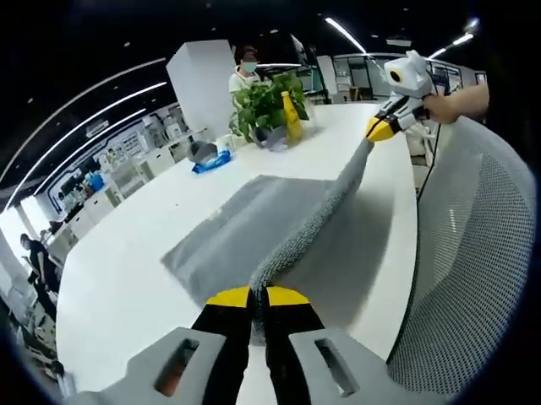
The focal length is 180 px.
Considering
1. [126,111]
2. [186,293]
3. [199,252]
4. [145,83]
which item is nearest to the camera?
[186,293]

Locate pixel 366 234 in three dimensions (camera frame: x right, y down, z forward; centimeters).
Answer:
(16.0, 4.5, 24.3)

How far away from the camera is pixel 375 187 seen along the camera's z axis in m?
0.324

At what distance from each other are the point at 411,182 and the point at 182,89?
4073mm

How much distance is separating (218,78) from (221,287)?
3.686 m

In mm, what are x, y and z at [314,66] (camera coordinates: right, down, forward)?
(567, -1538, 1470)

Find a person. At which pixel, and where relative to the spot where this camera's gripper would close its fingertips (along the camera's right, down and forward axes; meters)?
(245, 72), offset (-0.162, -1.280, 1.184)

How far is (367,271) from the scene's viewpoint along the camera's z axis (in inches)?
7.67

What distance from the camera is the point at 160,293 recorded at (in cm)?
25.1

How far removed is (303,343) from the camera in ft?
0.162

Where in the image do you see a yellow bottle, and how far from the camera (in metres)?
(292,118), 0.644 metres

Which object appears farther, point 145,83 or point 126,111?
point 126,111

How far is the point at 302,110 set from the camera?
0.664 meters

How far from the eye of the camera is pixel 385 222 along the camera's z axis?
9.72 inches

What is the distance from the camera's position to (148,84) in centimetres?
326.7

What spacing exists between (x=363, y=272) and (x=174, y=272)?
311 millimetres

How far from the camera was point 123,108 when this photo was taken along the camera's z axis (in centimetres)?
353.4

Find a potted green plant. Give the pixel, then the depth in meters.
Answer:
(266,105), 0.645 meters

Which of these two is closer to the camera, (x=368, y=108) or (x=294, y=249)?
(x=294, y=249)

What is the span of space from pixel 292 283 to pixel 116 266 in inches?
18.12
